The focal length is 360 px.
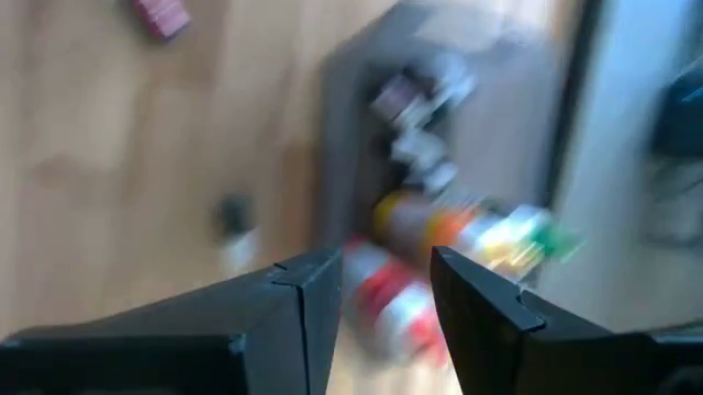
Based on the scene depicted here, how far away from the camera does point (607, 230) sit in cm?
223.9

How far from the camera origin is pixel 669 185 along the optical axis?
2408 millimetres

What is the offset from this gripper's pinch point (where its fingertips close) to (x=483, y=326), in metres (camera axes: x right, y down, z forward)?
(0.015, 0.008, -0.038)

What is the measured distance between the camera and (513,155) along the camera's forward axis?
34.3 cm

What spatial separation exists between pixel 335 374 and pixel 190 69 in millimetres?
244

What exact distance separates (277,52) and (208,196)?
97 millimetres

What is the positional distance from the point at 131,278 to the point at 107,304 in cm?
1.8

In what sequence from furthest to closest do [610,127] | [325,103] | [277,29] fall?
[610,127] > [325,103] > [277,29]

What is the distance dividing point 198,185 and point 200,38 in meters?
0.082

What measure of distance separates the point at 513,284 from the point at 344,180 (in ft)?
0.608

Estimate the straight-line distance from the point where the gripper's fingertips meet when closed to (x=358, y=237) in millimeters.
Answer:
160

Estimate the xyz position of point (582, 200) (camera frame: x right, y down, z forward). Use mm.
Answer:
(1290, 20, 2027)

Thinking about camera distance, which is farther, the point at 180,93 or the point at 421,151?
the point at 421,151

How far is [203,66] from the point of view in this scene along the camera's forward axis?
7.74 inches

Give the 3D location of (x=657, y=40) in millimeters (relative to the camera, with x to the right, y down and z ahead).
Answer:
(1797, -943, 2114)

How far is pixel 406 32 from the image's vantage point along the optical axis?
10.19 inches

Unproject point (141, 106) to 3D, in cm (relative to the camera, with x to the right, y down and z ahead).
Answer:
(-11.5, -4.7, 18.6)

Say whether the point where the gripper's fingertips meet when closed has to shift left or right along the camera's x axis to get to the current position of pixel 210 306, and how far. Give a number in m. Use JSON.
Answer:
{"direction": "left", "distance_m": 0.033}

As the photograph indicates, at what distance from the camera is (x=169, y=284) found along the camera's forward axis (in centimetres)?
21.0

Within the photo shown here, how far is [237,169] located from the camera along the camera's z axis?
8.54 inches

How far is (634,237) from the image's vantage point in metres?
2.423

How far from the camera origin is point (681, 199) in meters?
2.404

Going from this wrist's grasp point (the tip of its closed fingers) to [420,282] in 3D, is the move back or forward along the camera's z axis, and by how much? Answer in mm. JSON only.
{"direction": "forward", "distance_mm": 89}

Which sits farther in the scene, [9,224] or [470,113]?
[470,113]

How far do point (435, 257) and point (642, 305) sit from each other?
342.6 cm

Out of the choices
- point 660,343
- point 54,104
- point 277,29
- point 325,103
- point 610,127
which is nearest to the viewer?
point 660,343

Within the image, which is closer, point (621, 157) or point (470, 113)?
point (470, 113)
